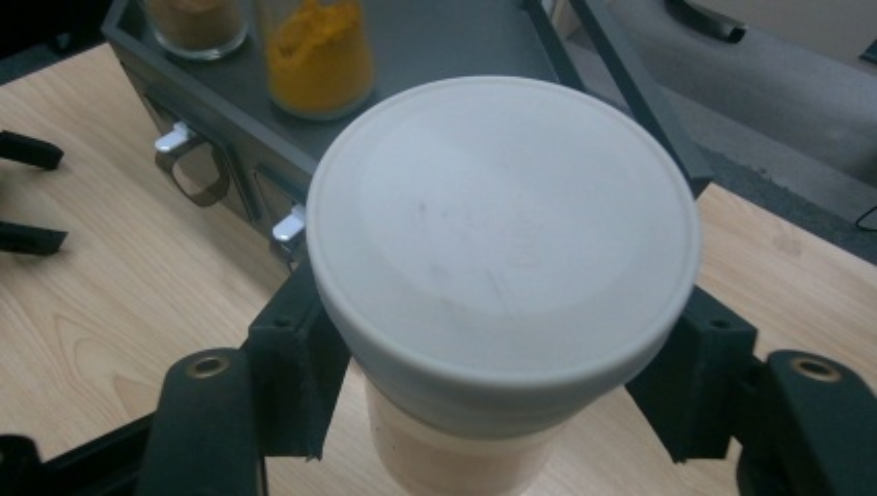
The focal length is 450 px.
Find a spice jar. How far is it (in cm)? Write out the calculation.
Position in the image: (311, 29)
Edge pixels: (268, 64), (368, 47)
Size in the image = √((368 − 268)² + (64 − 47)²) = 101 px
Real size ≈ 5.3 cm
Depth = focal length × real size / size in the image = 450 × 5.3 / 101 = 23.6 cm
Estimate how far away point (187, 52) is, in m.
0.274
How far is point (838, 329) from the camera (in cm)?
34.8
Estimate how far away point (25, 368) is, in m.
0.284
